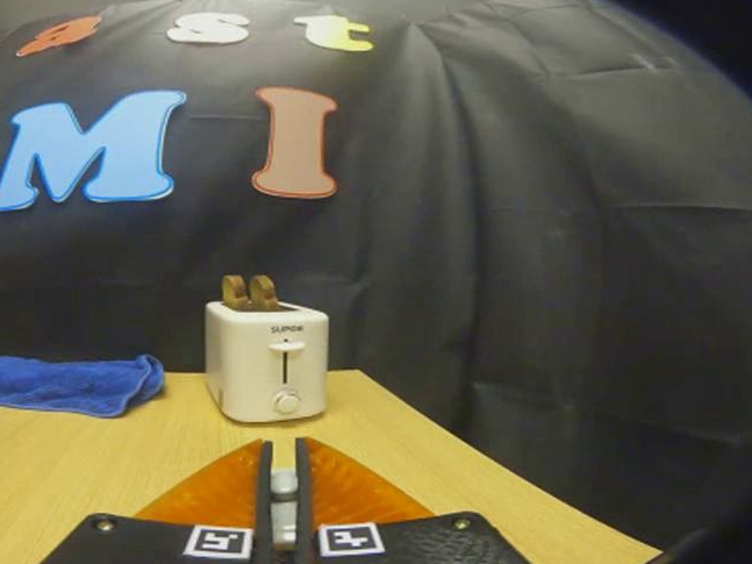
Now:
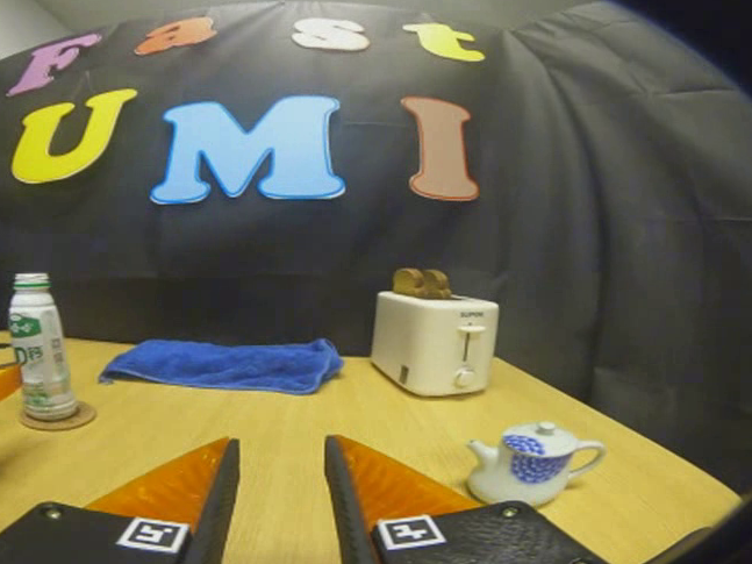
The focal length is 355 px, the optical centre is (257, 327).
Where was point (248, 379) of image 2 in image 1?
[61, 398]
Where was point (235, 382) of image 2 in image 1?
[48, 401]
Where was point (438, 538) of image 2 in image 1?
on the gripper
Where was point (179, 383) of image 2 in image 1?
out of view
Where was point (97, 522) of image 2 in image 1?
on the gripper
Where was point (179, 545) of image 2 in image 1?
on the gripper
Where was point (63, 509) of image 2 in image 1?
on the gripper
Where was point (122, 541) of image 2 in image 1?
on the gripper
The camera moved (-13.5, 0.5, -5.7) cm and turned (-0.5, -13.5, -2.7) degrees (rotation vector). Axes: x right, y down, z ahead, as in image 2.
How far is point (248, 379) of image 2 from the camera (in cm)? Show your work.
Same point in image 1: (61, 398)
Lens distortion: too large to triangulate
Estimated depth: about 46.8 cm
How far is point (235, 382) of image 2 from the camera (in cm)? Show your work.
Same point in image 1: (48, 401)
Lens distortion: too large to triangulate
Estimated depth: about 46.4 cm
